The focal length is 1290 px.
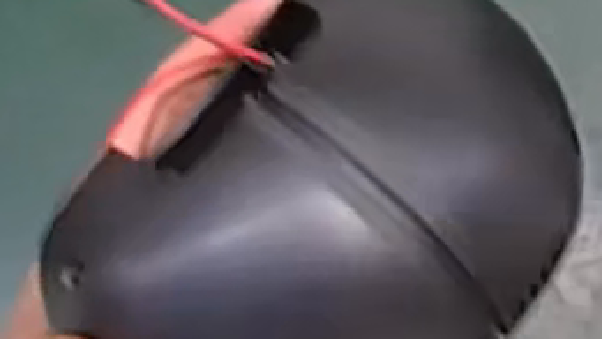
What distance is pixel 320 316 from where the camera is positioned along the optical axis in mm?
268

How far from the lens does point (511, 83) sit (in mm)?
280

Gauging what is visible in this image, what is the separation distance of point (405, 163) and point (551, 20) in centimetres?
16.8

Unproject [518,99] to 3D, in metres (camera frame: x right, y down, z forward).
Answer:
(0.047, -0.015, 0.280)

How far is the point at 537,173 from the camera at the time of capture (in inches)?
10.81

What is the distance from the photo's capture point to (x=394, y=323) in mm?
263

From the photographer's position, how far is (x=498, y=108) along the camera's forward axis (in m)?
0.274

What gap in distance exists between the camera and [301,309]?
26.8 cm

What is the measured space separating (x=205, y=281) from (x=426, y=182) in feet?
0.171

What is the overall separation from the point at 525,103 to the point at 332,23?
0.047 m

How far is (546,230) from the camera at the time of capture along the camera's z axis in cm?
27.3

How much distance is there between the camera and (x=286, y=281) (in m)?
0.267

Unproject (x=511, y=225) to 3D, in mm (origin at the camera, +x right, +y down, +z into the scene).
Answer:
(43, 12, 267)

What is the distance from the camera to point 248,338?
0.274 meters

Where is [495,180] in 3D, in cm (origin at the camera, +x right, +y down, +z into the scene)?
(4.0, 0.2, 26.6)

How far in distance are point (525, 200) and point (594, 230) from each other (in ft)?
0.454
